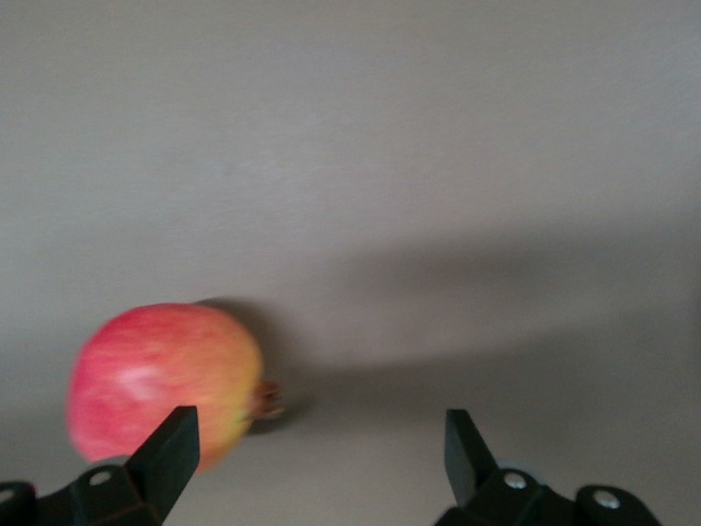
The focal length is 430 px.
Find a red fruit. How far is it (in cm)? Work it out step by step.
Position in the image: (161, 356)
Edges: (73, 376), (274, 394)
Size in the image = sqrt((274 - 73)**2 + (394 - 376)**2) = 202 px
True size ~ 7.9 cm
Depth = focal length * true size / size in the image = 430 * 7.9 / 202 = 16.8 cm
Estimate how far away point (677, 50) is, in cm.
19.6
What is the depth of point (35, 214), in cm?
22.9
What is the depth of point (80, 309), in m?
0.233
